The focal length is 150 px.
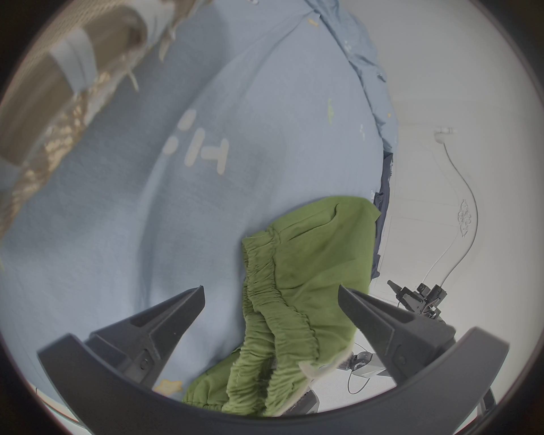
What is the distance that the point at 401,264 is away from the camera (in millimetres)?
704

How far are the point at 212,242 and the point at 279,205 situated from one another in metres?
0.073

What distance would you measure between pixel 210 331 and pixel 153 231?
0.108 metres

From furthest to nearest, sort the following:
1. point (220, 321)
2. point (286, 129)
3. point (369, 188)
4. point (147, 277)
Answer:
point (369, 188)
point (286, 129)
point (220, 321)
point (147, 277)

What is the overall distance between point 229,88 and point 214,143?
0.165 feet

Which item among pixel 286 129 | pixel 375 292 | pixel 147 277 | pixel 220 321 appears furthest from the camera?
pixel 375 292

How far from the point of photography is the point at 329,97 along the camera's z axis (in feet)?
0.643

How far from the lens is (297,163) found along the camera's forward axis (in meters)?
0.158

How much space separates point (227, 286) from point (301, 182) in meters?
0.135

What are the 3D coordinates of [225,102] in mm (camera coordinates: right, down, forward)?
(-35, -87, 91)

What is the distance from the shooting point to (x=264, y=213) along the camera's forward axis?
0.447 ft

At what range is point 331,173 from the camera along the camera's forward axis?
0.715 feet

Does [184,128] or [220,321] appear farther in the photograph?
[220,321]

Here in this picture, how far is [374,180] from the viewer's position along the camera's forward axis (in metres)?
0.454

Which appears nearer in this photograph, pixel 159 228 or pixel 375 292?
pixel 159 228

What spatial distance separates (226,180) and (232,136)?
0.034 metres

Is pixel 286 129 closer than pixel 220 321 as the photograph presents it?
No

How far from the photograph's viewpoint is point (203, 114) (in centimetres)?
8.2

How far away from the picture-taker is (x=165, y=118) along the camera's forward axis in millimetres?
67

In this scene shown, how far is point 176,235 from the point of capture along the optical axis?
0.283ft

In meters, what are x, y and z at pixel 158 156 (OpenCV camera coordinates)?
(-0.067, -0.037, 0.070)

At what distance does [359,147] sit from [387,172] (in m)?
0.475

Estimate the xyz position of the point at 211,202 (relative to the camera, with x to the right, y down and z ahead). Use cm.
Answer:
(-4.3, -1.1, 10.0)
